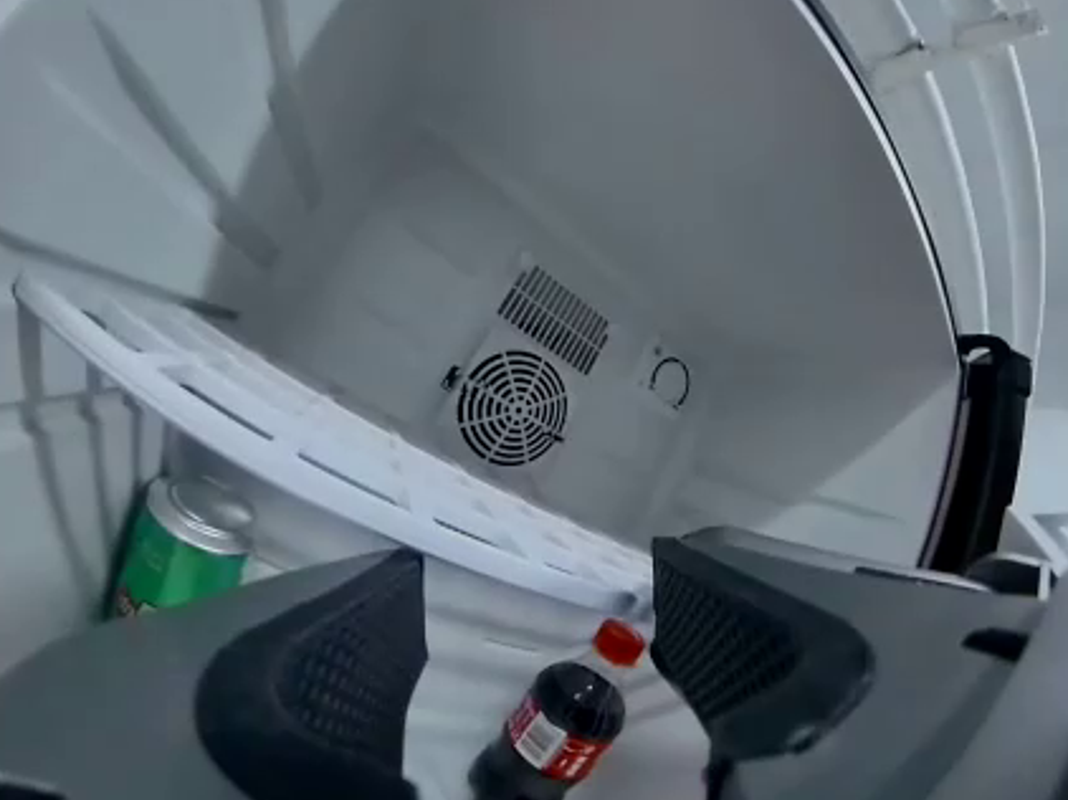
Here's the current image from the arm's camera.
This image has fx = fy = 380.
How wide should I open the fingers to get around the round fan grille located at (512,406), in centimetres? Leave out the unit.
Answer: 7.9
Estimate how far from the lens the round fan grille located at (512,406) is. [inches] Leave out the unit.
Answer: 9.8
